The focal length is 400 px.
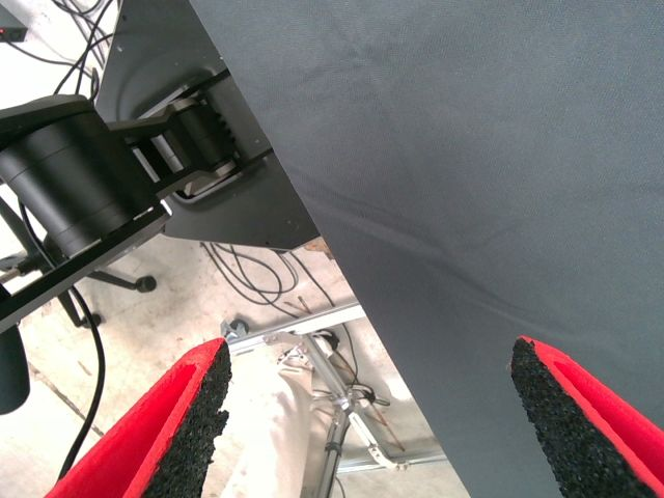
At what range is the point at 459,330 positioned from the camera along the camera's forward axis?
9.90 inches

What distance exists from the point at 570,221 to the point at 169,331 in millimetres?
1735

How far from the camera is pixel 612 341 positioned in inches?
9.12

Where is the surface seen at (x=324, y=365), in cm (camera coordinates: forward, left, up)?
(146.5, 3.7, -40.0)

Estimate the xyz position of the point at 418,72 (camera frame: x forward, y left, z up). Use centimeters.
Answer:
(18.9, -4.0, 8.8)

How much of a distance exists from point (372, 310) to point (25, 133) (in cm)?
38.9

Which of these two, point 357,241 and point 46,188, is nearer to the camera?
point 357,241

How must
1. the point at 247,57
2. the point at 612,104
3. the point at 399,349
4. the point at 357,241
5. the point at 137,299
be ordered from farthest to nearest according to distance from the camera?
the point at 137,299, the point at 399,349, the point at 357,241, the point at 247,57, the point at 612,104

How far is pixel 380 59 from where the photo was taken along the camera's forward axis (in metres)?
0.191

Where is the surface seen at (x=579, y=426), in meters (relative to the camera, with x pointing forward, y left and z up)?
(0.071, -0.044, -0.031)

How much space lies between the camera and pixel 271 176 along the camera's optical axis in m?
0.873

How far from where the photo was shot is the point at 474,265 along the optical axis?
0.229 m

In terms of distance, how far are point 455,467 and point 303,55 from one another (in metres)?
0.309

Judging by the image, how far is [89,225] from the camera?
0.430 metres

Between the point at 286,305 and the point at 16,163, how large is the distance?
3.708 feet

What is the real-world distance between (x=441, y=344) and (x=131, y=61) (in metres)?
0.873

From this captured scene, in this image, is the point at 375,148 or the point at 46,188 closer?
the point at 375,148

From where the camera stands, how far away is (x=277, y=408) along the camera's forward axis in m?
1.319

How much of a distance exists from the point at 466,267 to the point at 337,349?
1.358 m

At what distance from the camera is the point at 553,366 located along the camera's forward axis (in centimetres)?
8.2

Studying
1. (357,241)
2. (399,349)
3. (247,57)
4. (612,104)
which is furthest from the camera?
(399,349)

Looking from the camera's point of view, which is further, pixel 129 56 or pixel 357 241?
pixel 129 56

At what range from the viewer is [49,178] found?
41.0 centimetres
